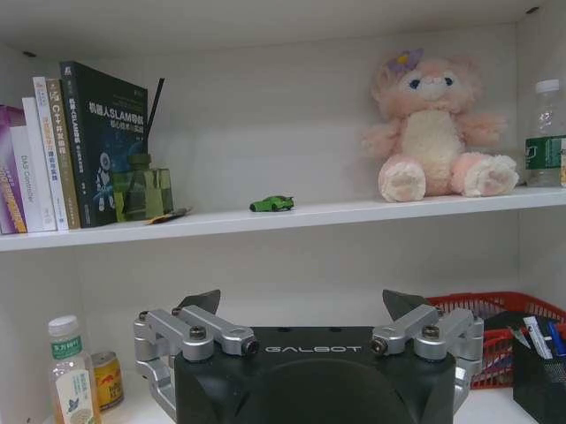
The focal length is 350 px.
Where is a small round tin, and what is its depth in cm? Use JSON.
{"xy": [109, 381], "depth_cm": 63.2}
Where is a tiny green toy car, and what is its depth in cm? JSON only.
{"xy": [271, 203], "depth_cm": 56.4}
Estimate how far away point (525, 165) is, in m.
0.62
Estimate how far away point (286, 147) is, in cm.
72.5
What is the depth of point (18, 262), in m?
0.59
